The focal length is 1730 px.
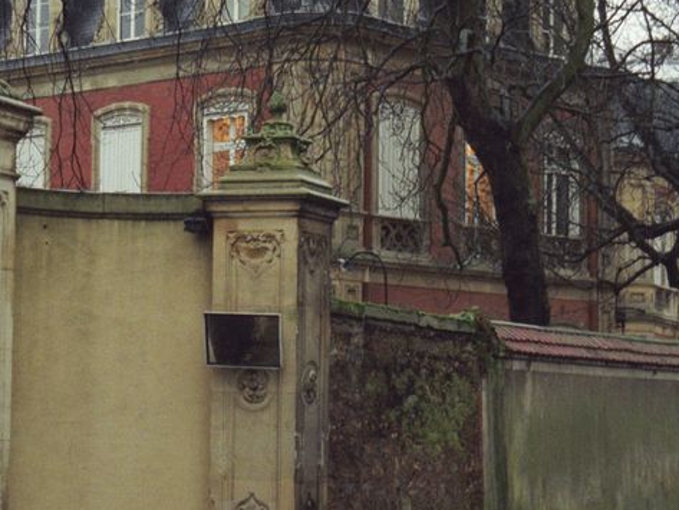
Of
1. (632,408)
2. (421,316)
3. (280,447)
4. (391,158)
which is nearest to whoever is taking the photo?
(280,447)

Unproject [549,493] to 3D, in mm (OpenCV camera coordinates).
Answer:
(1899, 2165, 15880)

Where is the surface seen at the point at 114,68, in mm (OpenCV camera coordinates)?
(-4968, -4119, 37932)

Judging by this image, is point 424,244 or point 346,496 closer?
point 346,496

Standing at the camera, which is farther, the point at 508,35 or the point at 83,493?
the point at 508,35

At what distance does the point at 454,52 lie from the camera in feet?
61.1

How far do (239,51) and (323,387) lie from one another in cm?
620

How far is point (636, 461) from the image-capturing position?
57.4 ft

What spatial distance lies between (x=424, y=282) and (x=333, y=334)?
2311 centimetres

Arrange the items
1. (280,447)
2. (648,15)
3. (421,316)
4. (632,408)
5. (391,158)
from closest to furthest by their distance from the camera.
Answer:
(280,447) < (421,316) < (632,408) < (648,15) < (391,158)

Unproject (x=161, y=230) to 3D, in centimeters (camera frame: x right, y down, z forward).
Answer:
(-127, -17, 1233)

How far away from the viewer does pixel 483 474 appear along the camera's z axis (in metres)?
14.9

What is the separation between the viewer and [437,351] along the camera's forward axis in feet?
47.1

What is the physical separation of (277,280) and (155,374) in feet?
3.69

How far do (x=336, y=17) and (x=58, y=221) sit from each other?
7.88 m

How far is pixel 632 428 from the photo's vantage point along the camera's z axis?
57.4ft

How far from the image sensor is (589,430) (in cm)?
1669

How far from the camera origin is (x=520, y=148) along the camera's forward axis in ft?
63.3

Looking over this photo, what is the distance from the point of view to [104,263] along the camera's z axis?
12231 mm

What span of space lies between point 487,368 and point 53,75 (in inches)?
225

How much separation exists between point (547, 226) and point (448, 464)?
21527 mm

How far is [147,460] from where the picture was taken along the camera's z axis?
12.2 metres
